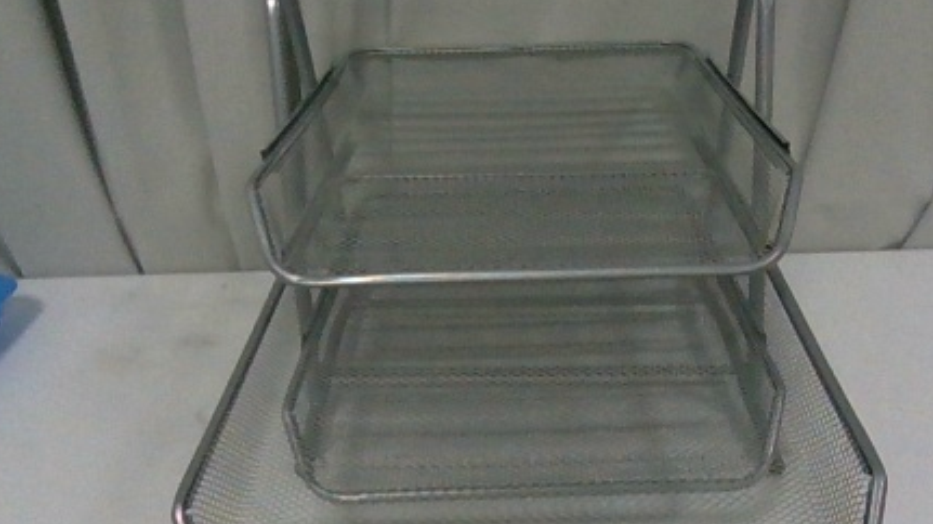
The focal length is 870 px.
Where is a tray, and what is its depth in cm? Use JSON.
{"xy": [553, 161], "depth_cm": 67.3}
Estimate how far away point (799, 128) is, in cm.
67.3
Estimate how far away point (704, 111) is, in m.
0.629
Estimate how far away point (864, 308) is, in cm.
68.5
